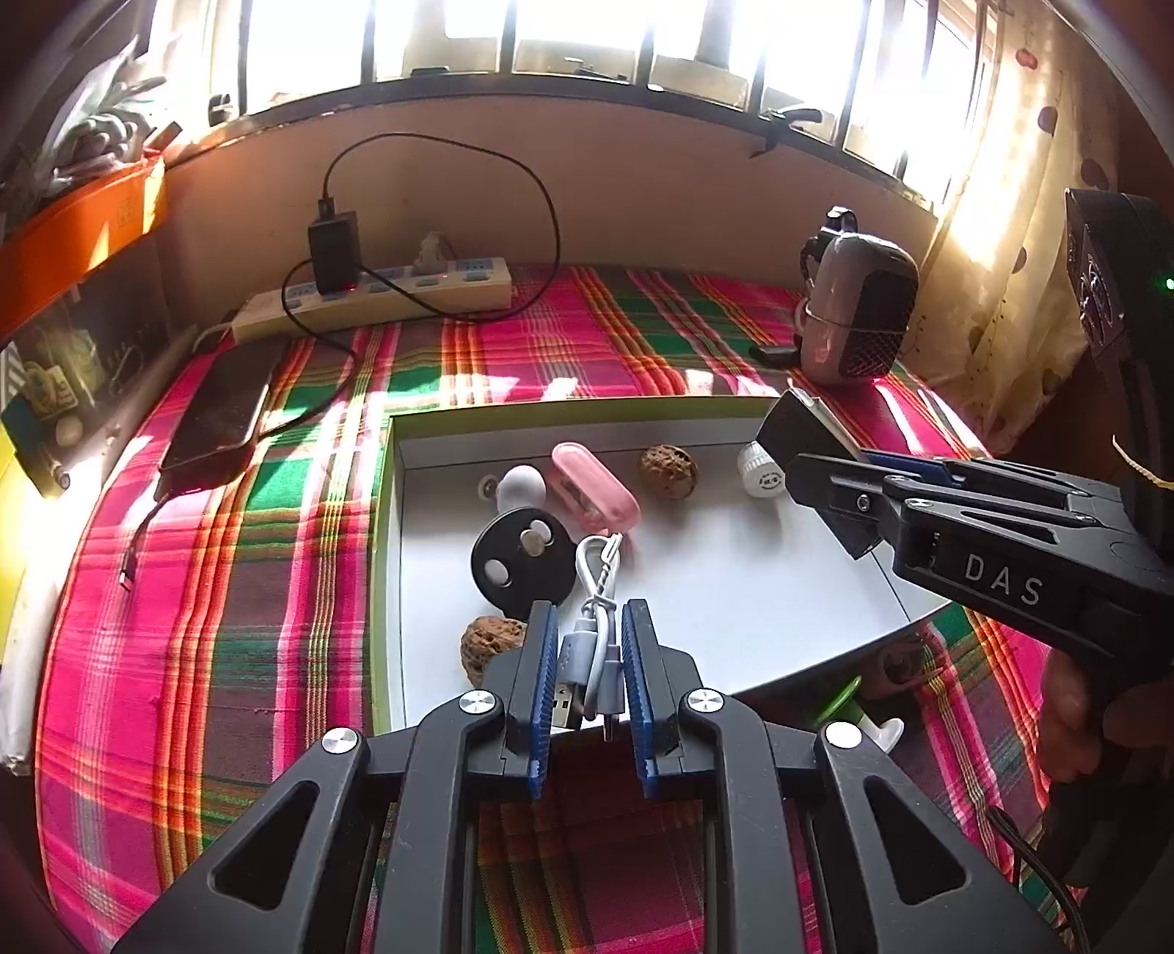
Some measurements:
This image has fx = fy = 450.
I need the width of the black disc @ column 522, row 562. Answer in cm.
Maybe 4.1 cm.

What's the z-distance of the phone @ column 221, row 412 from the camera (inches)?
Approximately 8.7 in.

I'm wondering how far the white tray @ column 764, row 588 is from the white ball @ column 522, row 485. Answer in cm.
11.8 cm

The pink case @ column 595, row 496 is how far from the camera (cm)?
The pink case @ column 595, row 496 sits about 18.8 cm away.

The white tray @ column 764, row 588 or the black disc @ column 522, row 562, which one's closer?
That's the black disc.

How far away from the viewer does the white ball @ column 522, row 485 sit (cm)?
About 18.6 cm from the camera.

